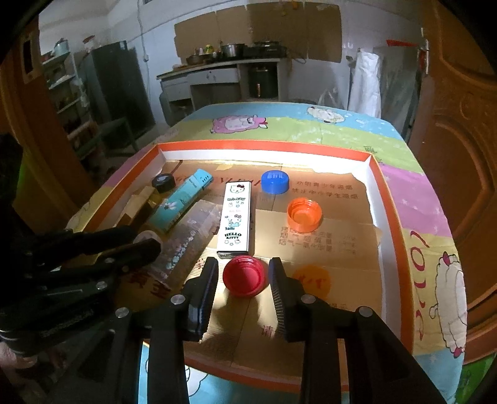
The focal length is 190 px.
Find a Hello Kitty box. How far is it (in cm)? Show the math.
Pixel: (236, 214)
Opposite edges: (221, 218), (250, 220)
Size in the image = sqrt((250 - 221)**2 + (220 - 218)**2) = 29 px
Physical size ~ 2.5 cm
Distance = focal length * physical size / size in the image = 190 * 2.5 / 29 = 16.4 cm
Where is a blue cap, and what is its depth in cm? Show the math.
Pixel: (275, 181)
Opposite edges: (260, 182), (289, 182)
Size in the image = 289 - 260 = 29 px
Physical size ~ 3.0 cm
Distance = focal length * physical size / size in the image = 190 * 3.0 / 29 = 19.7 cm
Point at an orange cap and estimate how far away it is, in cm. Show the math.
Pixel: (304, 215)
Opposite edges: (287, 215), (322, 215)
Size in the image = 322 - 287 = 35 px
Physical size ~ 3.0 cm
Distance = focal length * physical size / size in the image = 190 * 3.0 / 35 = 16.3 cm
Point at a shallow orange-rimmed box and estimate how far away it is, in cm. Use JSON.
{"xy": [388, 199], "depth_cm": 14.0}
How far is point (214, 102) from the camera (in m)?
1.682
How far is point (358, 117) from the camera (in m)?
0.359
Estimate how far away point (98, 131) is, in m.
1.094
